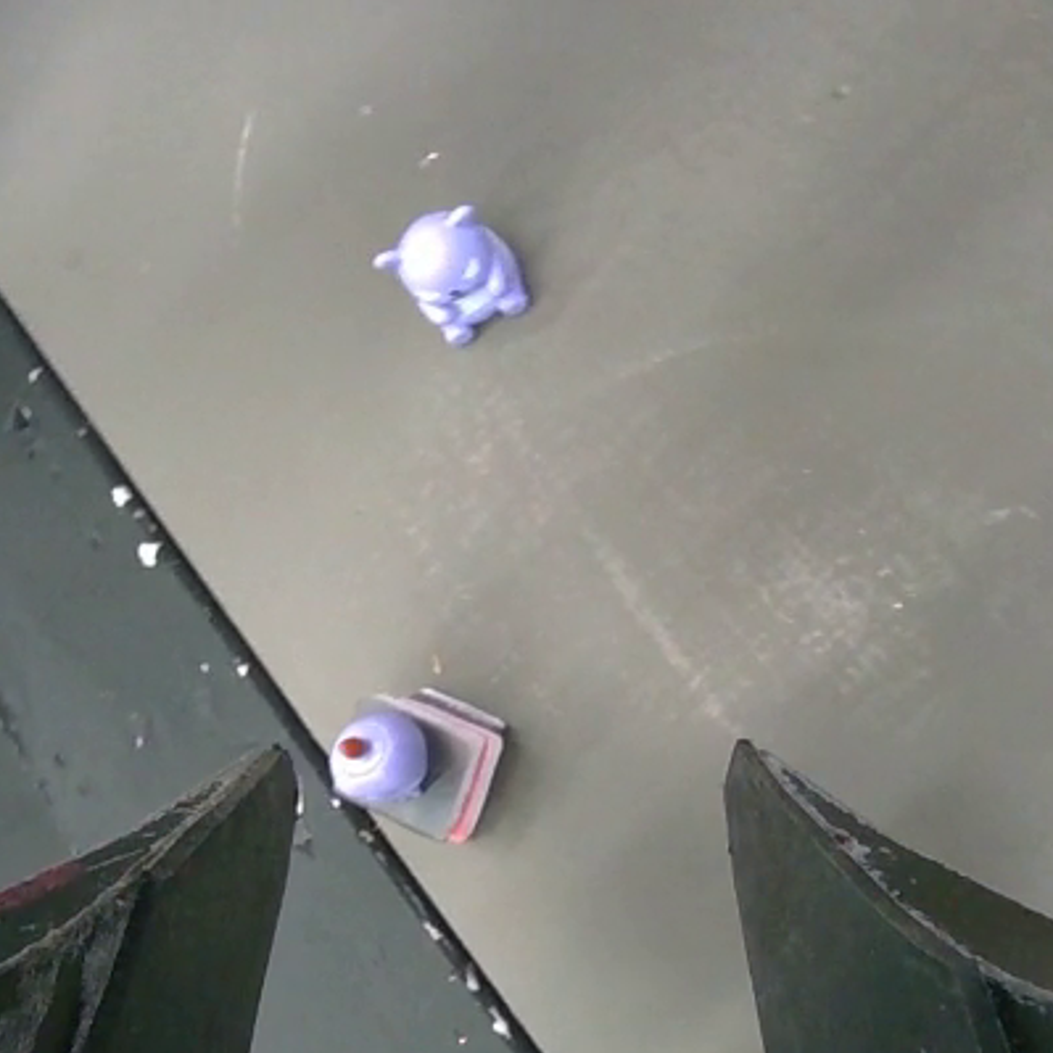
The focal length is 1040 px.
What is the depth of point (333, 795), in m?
0.218
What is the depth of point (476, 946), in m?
0.204
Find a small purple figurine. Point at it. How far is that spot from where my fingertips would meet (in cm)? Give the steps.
Where the fingertips would meet: at (509, 772), depth ≈ 14.9 cm
Small purple figurine: at (457, 267), depth ≈ 19.1 cm
Forward = object depth - fingertip depth = 19.1 - 14.9 = 4.2 cm
Right of the fingertips ≈ -1.1 cm
Down from the fingertips ≈ -8.7 cm
Distance = √(forward² + right² + down²) = √(4.2² + (-1.1)² + (-8.7)²) = 9.7 cm
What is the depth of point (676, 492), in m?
0.194
